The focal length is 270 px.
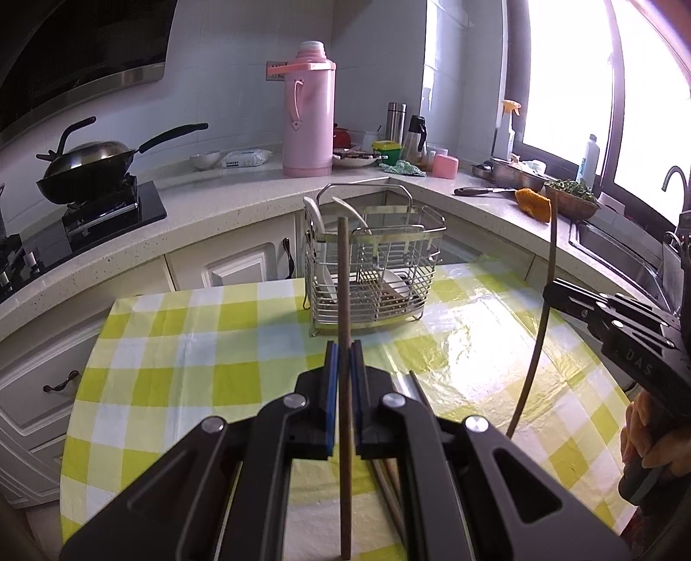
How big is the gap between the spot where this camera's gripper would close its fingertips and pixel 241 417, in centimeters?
18.5

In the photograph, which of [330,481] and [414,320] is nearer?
[330,481]

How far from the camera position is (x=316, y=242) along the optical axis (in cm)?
26.3

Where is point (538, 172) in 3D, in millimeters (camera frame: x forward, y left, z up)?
(769, -761, 439)

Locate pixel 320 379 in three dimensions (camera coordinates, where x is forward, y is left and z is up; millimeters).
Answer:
(88, 8, -33)

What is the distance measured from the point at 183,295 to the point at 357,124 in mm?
956

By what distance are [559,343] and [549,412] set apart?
15.7cm

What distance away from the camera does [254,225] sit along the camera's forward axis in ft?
1.69

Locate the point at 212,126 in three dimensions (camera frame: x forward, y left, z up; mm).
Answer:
(792, 502, 600)

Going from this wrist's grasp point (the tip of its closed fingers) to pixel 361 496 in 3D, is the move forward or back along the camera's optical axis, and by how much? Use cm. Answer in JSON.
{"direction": "forward", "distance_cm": 5.1}

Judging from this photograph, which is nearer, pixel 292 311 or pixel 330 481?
pixel 330 481

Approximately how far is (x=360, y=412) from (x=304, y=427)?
17 millimetres

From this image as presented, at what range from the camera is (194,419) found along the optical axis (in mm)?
225

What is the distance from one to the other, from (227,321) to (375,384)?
0.32 meters

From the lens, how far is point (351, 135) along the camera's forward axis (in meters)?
1.02

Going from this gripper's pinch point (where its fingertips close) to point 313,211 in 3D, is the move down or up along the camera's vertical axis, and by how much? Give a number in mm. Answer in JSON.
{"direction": "up", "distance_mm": 114}

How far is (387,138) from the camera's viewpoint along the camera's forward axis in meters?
0.83

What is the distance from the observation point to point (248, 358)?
304 millimetres

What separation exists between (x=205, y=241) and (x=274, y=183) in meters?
0.23

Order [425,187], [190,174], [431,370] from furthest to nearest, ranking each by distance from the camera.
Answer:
[190,174], [425,187], [431,370]

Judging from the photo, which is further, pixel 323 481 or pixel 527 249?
pixel 527 249

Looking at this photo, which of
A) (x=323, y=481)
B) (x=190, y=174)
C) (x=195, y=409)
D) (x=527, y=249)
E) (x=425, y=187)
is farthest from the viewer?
(x=190, y=174)

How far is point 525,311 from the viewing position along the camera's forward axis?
404mm

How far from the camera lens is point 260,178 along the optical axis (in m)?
0.63

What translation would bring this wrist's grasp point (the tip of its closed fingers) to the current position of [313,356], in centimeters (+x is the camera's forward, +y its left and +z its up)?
(18.6, 3.8, -5.4)

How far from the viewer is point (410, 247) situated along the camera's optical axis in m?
0.30

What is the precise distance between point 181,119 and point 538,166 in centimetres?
136.3
